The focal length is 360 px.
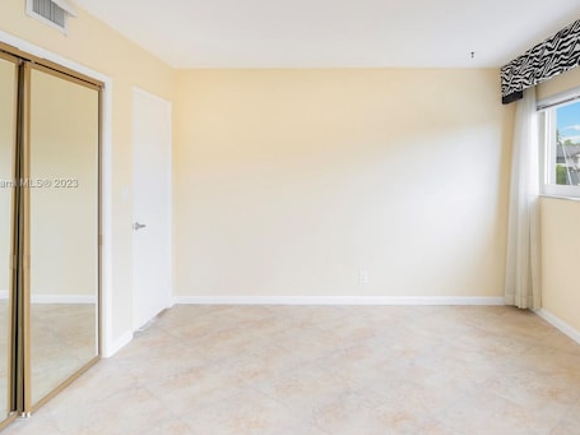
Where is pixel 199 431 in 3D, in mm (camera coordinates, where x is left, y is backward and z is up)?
(473, -2120, -1141)

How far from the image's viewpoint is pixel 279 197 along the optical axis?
391 centimetres

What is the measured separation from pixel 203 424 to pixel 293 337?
1.15 m

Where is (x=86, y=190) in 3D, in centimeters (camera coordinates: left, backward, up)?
(142, -267, 20)

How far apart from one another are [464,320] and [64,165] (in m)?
3.51

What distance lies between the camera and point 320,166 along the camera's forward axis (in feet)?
12.5

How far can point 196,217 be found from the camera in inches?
159

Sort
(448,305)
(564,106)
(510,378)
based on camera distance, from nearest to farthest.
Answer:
1. (510,378)
2. (564,106)
3. (448,305)

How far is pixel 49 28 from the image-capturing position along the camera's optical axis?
220 centimetres

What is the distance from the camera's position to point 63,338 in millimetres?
2600

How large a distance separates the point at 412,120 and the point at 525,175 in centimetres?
124

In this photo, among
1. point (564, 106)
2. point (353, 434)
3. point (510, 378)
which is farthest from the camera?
point (564, 106)

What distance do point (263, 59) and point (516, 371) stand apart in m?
3.34

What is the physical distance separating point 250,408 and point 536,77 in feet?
11.1

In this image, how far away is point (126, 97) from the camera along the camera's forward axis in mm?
3050

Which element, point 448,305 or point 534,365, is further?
point 448,305

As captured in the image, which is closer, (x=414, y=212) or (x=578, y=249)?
(x=578, y=249)

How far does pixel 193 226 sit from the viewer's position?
404 cm

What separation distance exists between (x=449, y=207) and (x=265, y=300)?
220cm

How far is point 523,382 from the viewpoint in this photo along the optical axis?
240 centimetres

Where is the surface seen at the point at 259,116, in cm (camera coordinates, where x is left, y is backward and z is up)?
(32, -382, 109)

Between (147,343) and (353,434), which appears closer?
(353,434)

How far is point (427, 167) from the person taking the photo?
3707mm
